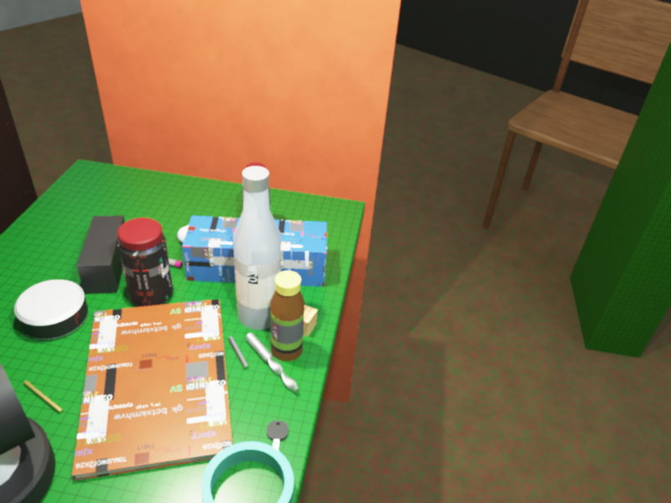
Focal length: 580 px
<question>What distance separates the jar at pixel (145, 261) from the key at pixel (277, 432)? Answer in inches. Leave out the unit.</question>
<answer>10.9</answer>
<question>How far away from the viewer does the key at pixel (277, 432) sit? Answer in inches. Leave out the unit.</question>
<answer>26.4</answer>
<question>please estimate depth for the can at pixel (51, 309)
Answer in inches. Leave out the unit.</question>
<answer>29.7</answer>
